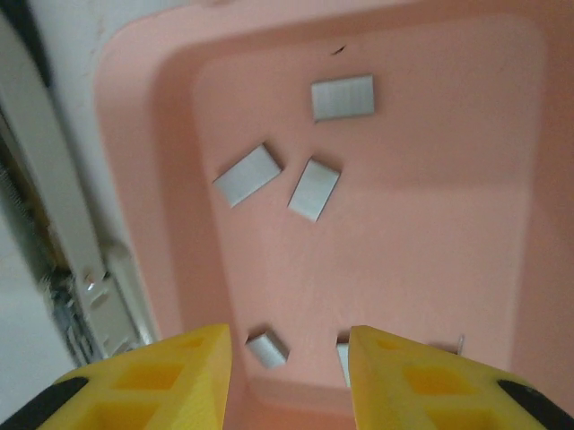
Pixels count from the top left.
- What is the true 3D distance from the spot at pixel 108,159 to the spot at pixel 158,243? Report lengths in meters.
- 0.032 m.
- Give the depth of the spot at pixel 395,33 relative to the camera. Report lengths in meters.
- 0.107 m.
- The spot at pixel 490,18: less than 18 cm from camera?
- Yes.
